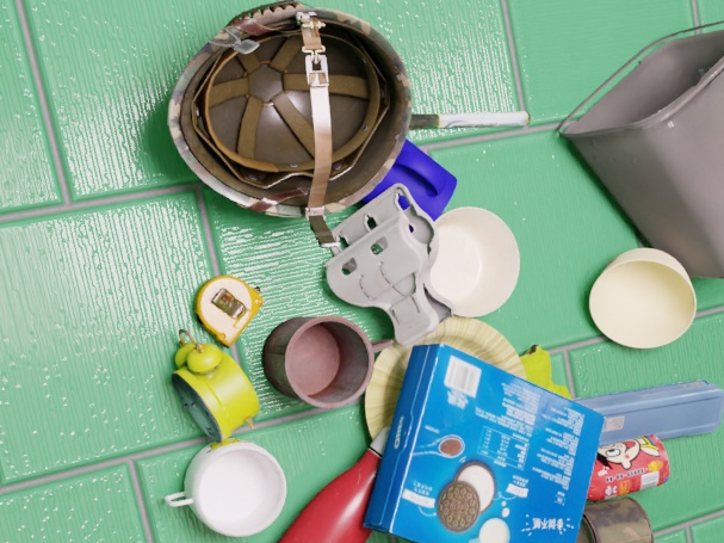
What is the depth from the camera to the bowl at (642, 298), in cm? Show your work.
Edges: (588, 300), (697, 300)
Physical size across the line of sight ≈ 12.5 cm
Apparent size = 697 − 588 = 109 px
Focal length ≈ 1090 px
Distance = focal length × physical size / apparent size = 1090 × 12.5 / 109 = 125.0 cm
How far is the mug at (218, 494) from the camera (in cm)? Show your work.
Edges: (190, 461), (281, 512)
Physical size across the line of sight ≈ 10.4 cm
Apparent size = √((281 − 190)² + (512 − 461)²) = 104 px
Distance = focal length × physical size / apparent size = 1090 × 10.4 / 104 = 109.0 cm
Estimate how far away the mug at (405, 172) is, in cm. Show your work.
Edges: (408, 140), (363, 204)
Physical size across the line of sight ≈ 8.0 cm
Apparent size = √((408 − 363)² + (204 − 140)²) = 78 px
Distance = focal length × physical size / apparent size = 1090 × 8.0 / 78 = 111.8 cm
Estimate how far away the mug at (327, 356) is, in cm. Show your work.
Edges: (264, 344), (392, 344)
Physical size across the line of sight ≈ 12.9 cm
Apparent size = 392 − 264 = 128 px
Distance = focal length × physical size / apparent size = 1090 × 12.9 / 128 = 109.9 cm
